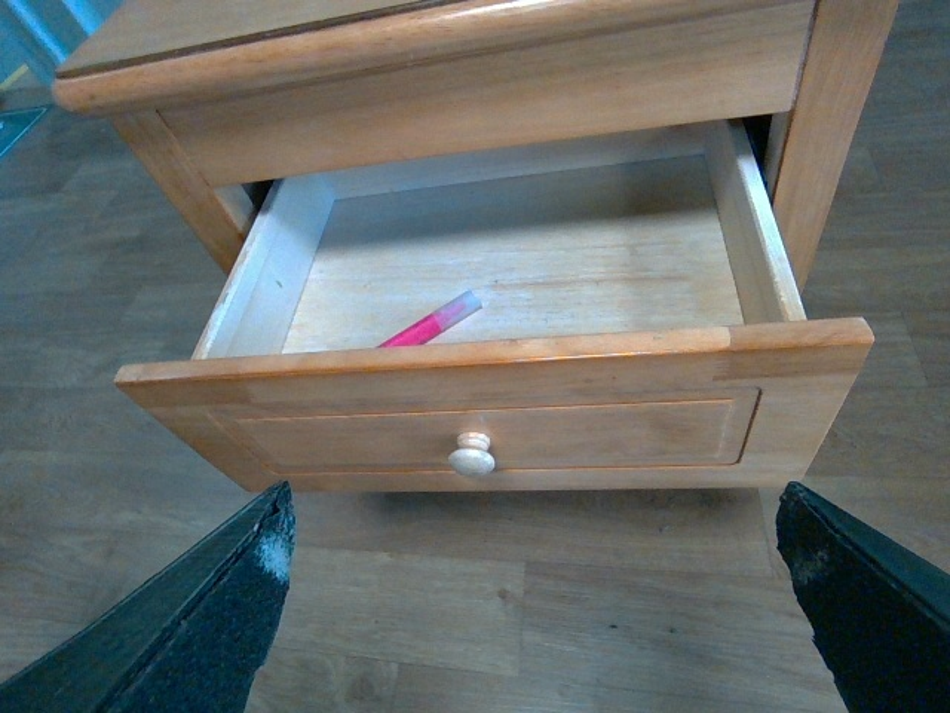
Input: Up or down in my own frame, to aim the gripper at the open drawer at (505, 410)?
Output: down
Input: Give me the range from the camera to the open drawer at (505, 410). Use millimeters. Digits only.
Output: 304
